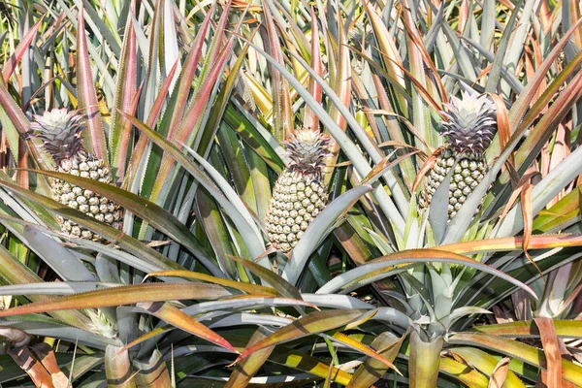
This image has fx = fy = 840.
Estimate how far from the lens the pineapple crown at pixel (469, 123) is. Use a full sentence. Seen from the camera, the pineapple crown at pixel (469, 123) lies at a depth of 1.58 metres.
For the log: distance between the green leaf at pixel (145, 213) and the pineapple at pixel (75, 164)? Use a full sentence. The real-world distance between the green leaf at pixel (145, 213) and the pineapple at pixel (75, 164) is approximately 0.17 metres.
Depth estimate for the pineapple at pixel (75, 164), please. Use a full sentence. The depth at the pineapple at pixel (75, 164) is 1.63 metres.
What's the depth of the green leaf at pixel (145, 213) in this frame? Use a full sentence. The camera is separated from the green leaf at pixel (145, 213) by 1.60 metres.
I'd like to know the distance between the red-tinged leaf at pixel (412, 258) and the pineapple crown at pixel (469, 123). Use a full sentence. A string stretched from the red-tinged leaf at pixel (412, 258) to the pineapple crown at pixel (469, 123) would measure 0.30 metres.
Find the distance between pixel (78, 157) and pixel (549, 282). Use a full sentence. As the crow flies, pixel (78, 157) to pixel (549, 282) is 1.01 metres.
